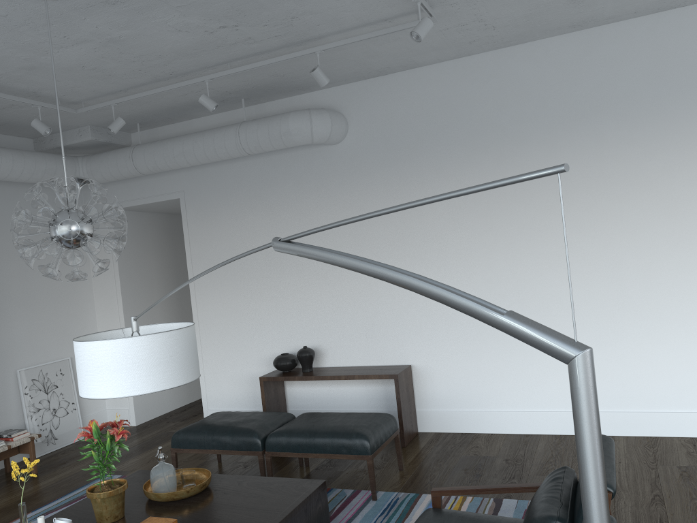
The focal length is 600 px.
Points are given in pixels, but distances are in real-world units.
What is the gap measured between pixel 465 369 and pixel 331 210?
190 centimetres

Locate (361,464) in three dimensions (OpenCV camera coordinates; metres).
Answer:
(0.10, 1.61, 4.77)

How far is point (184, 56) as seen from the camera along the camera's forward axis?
4403mm

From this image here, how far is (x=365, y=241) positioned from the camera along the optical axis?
5569mm

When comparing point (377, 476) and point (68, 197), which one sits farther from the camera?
point (377, 476)

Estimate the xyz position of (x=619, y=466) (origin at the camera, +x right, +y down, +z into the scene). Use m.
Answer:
(1.88, 1.42, 4.18)

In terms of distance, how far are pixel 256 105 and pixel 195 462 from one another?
338 cm

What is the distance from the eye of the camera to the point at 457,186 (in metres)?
5.21

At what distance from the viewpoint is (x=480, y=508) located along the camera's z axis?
12.3 ft

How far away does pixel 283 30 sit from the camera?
411cm

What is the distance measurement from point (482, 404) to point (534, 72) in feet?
9.22

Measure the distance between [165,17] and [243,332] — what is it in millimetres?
3309

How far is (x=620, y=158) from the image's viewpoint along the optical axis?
4.70 metres

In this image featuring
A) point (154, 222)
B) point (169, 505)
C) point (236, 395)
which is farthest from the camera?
point (154, 222)

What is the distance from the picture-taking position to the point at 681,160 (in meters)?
4.53

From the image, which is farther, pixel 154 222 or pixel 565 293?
pixel 154 222

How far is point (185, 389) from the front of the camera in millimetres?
7603

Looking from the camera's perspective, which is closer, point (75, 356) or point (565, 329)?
point (75, 356)

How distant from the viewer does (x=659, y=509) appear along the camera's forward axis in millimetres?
3510

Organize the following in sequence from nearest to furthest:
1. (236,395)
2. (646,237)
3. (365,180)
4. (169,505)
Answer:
(169,505) → (646,237) → (365,180) → (236,395)

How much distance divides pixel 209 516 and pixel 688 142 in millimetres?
4174

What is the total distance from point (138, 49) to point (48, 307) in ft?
11.1

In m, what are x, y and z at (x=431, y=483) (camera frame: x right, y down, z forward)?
(0.58, 1.56, 4.25)
